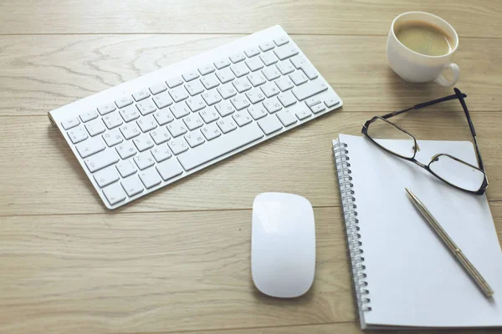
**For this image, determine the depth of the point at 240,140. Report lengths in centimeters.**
It's about 83.1 centimeters away.

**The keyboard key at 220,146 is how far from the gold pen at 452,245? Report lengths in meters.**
Somewhere around 0.249 meters.

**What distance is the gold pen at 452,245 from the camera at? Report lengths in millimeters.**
I'd estimate 777 millimeters.

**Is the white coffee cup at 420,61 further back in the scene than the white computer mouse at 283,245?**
yes

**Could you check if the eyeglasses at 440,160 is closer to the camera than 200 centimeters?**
yes

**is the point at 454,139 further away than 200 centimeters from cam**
no

